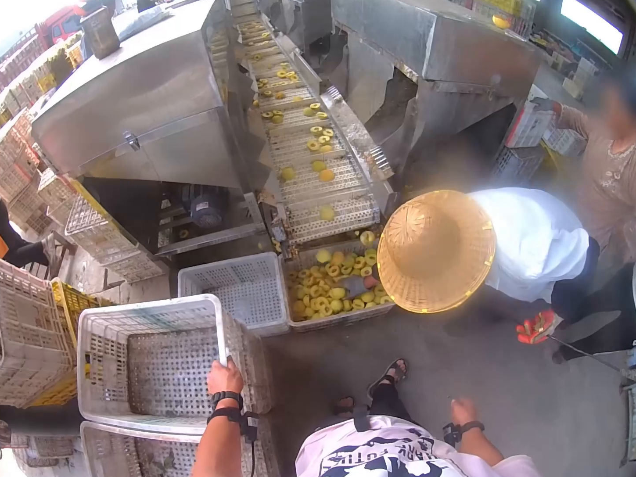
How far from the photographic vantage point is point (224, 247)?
1.583m

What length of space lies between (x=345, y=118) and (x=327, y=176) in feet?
1.258

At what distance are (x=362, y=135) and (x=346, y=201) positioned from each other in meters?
0.385

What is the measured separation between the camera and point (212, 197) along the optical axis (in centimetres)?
112.0

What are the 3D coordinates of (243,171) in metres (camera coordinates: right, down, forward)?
(-0.246, -0.225, 0.854)

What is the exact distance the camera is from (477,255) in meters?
0.573

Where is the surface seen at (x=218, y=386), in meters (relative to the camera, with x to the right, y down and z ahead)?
(-0.212, 0.322, 0.493)

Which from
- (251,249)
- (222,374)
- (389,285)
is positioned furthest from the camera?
(251,249)

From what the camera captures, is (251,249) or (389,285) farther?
(251,249)

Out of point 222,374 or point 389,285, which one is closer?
point 222,374

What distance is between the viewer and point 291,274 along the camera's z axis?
147.8 centimetres

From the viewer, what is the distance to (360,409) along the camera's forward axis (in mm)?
487

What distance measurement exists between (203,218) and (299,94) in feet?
3.450

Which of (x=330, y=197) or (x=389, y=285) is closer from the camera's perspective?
(x=389, y=285)

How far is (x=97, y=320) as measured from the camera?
0.664 metres

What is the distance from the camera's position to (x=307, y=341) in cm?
142.2

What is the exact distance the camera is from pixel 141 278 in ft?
4.414

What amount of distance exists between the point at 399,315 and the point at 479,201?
0.790 m

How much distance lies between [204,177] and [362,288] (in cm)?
82.2

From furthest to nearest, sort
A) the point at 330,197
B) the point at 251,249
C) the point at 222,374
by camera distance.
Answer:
the point at 251,249, the point at 330,197, the point at 222,374

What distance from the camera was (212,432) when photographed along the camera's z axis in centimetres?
36.5

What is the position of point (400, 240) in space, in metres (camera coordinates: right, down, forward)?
(0.190, 0.004, 0.600)

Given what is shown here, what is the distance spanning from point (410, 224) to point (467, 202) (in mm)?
212
